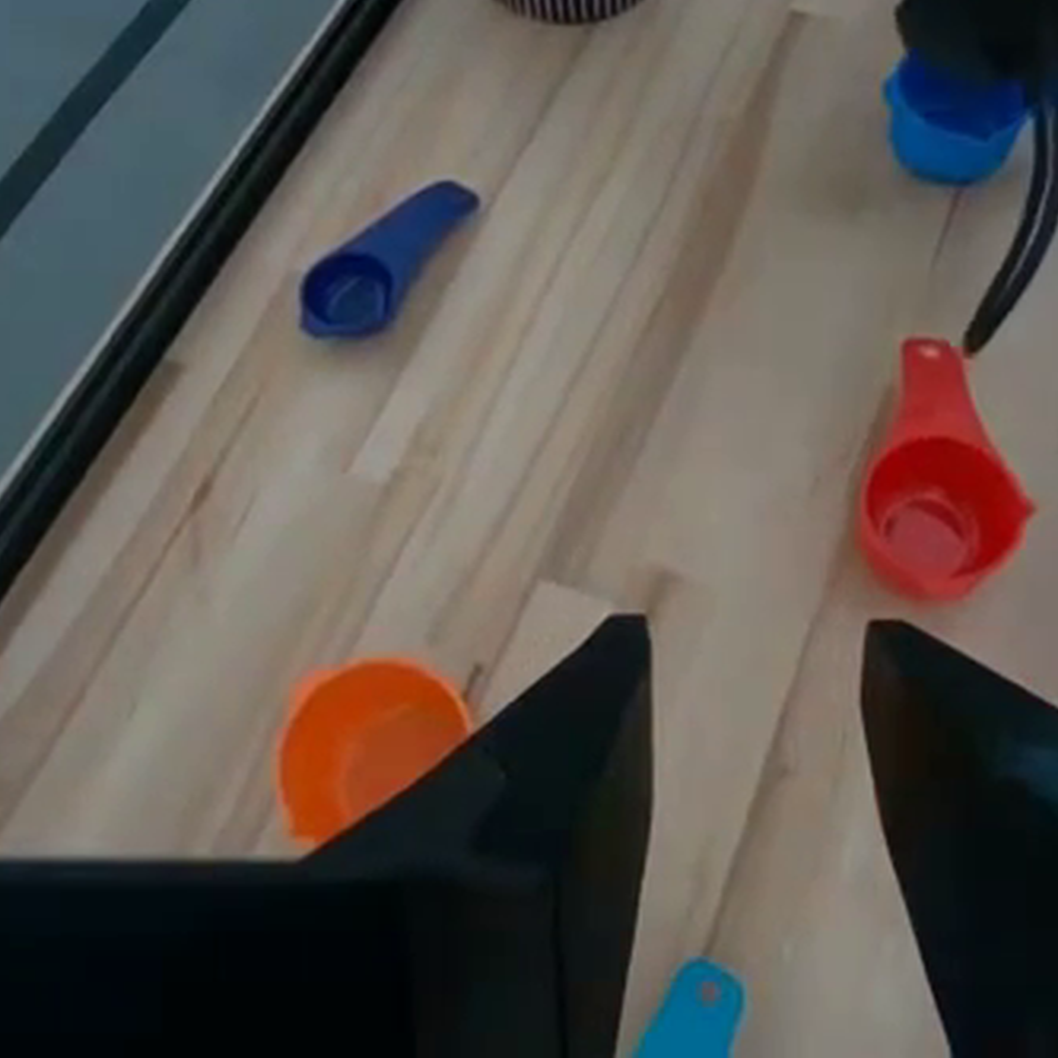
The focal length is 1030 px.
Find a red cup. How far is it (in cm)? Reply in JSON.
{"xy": [948, 506], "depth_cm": 51.2}
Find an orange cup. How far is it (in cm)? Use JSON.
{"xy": [376, 722], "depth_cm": 45.9}
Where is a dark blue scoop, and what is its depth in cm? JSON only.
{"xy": [363, 278], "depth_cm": 57.9}
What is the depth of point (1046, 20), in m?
0.432
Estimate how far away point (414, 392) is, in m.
0.562
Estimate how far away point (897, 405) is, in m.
0.555
